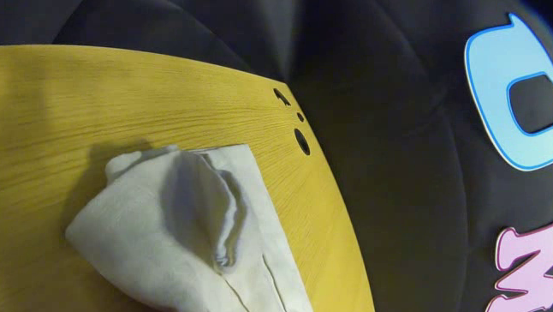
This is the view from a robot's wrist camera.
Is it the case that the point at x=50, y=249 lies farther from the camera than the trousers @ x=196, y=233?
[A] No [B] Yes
A
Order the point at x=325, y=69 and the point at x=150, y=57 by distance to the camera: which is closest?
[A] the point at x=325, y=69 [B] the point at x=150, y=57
B
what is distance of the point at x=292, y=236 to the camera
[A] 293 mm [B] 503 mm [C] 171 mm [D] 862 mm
A
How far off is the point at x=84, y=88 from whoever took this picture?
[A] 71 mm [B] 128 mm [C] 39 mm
B
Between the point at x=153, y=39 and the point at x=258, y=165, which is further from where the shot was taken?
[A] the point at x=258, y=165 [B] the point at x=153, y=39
B
